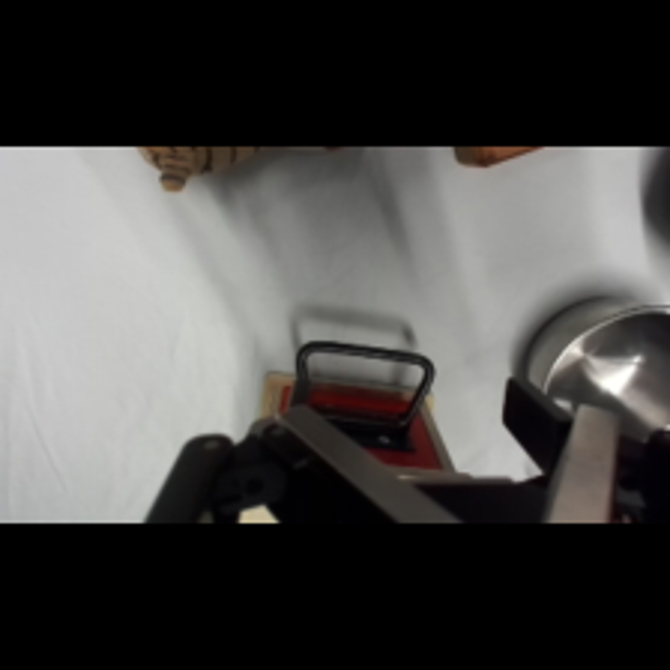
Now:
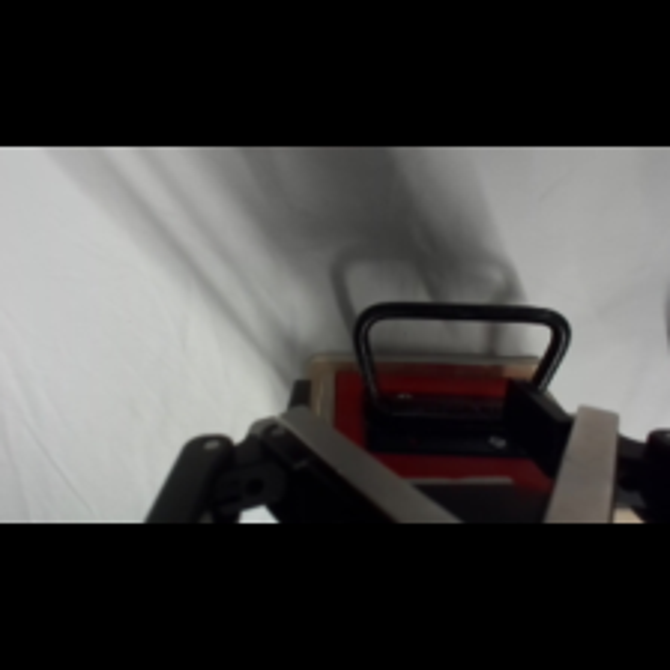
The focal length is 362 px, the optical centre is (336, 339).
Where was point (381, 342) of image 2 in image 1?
[315, 368]
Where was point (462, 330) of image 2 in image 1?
[375, 365]
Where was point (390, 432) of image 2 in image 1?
hidden
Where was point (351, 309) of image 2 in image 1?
[298, 343]
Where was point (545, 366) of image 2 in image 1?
[418, 393]
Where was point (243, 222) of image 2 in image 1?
[229, 277]
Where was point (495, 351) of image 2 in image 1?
[397, 382]
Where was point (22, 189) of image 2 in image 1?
[75, 238]
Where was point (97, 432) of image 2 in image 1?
[87, 419]
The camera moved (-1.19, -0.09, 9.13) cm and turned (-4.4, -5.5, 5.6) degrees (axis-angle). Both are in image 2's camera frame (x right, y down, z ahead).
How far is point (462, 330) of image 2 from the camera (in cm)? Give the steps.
Same point in image 1: (375, 365)
Lens distortion: small
With the camera's turn undone = (375, 365) rotated by (4.4, 5.5, -5.6) degrees = (412, 332)
Parallax in x = 412 - 462 = -50 px
Pixels from centre = 412 - 336 = 76 px
Depth = (focal length * move right - pixels from centre * move ahead) / parallax = (362 * (-1.19) - 76 * 9.13) / (-50) = (-430.78 - 693.88) / (-50) = -1124.66 / (-50) = 22.5 cm
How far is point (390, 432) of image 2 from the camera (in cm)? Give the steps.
Same point in image 1: hidden, so can't triangulate
Depth ~ 18.6 cm
